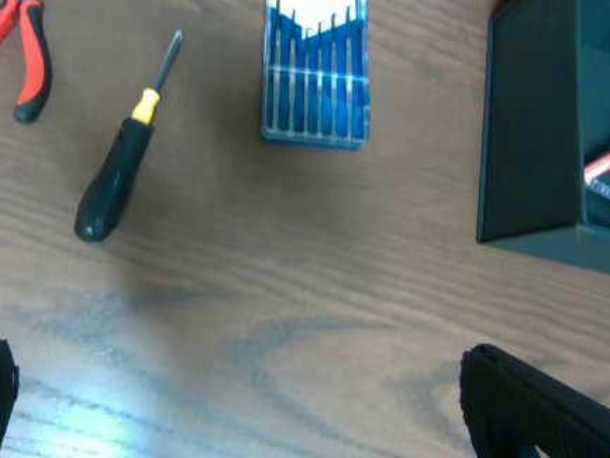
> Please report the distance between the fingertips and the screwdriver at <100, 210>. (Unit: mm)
183
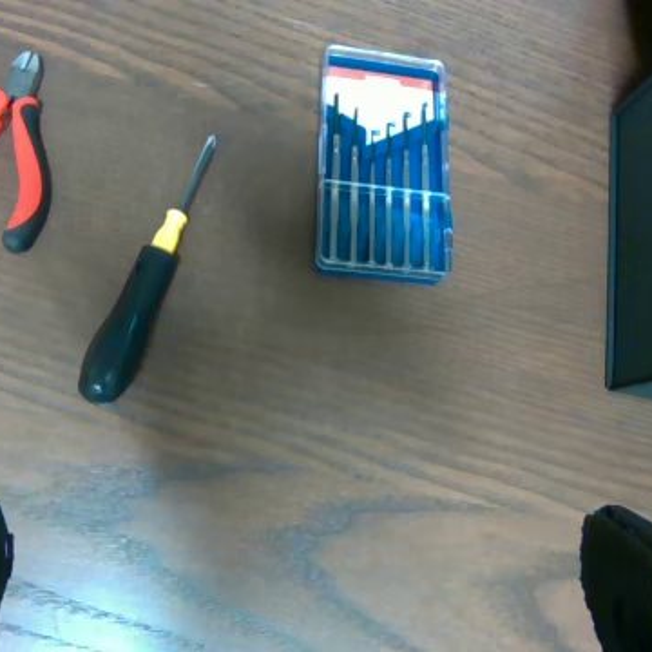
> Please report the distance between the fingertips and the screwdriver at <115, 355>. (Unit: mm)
187
